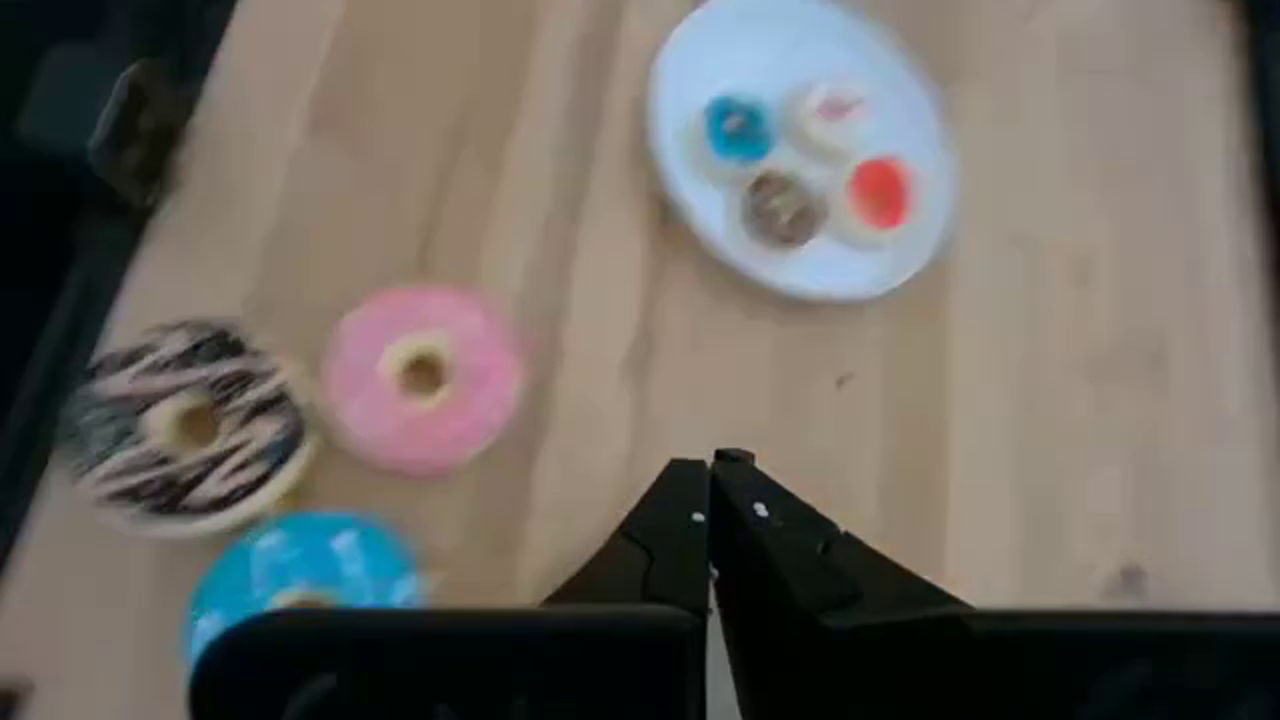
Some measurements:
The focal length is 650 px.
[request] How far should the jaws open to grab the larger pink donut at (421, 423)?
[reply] around 8.1 cm
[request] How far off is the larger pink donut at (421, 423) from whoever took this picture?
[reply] around 27.5 cm
